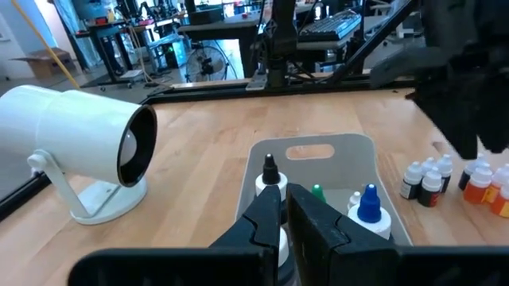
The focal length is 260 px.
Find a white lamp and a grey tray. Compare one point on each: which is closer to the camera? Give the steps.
White lamp: at (83, 133), depth ≈ 28.1 cm
Grey tray: at (343, 171), depth ≈ 32.7 cm
Comparison: 28.1 < 32.7
Closer to the camera: white lamp
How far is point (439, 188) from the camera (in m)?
0.284
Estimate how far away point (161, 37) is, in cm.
436.6
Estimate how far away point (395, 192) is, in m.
0.324
